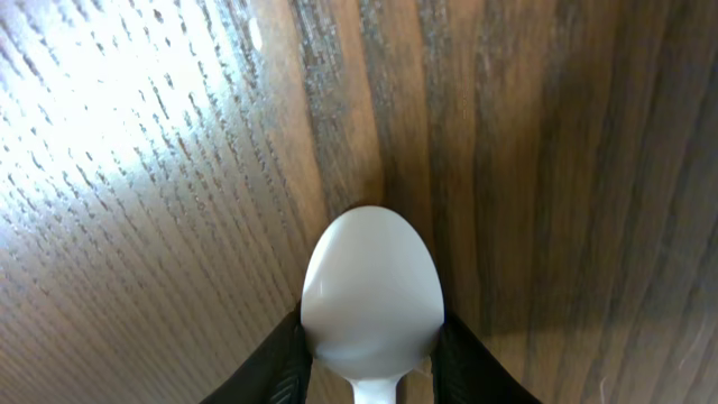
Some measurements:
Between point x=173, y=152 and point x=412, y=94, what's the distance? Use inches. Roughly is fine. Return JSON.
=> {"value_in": 2}
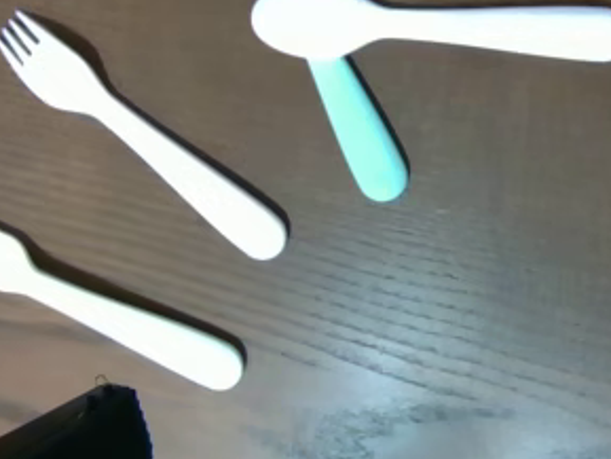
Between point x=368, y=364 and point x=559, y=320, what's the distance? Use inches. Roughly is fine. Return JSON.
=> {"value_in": 3}
